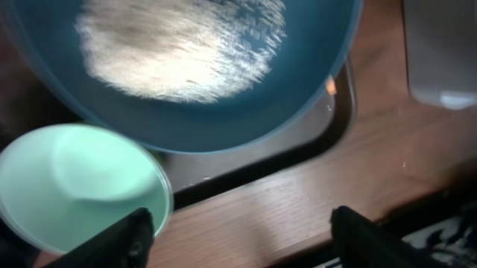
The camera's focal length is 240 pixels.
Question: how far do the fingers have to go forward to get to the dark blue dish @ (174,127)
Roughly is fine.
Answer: roughly 10 cm

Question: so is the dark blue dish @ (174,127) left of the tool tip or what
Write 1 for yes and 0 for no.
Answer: 1

